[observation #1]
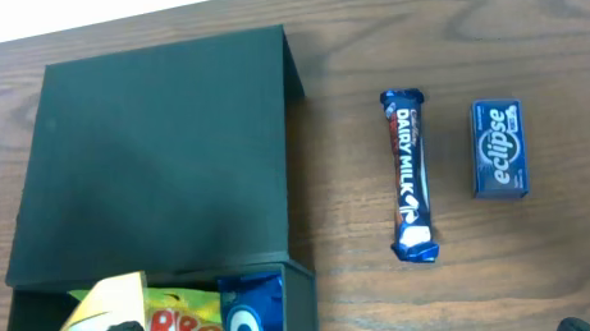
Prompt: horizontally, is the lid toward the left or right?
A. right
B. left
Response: B. left

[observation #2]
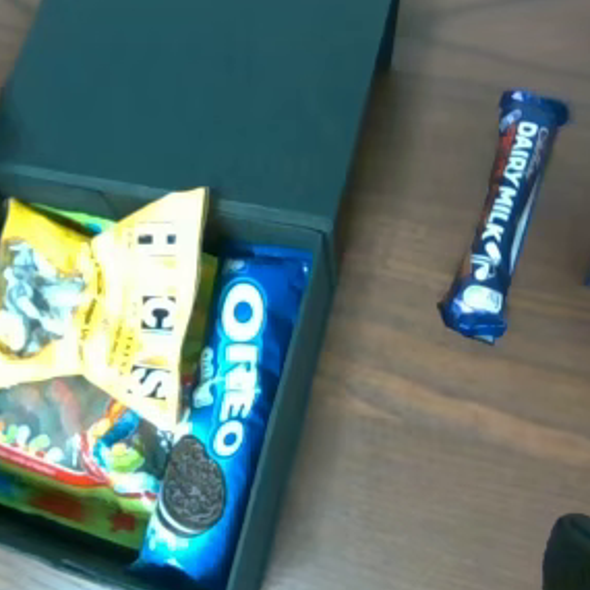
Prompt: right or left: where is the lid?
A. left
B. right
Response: A. left

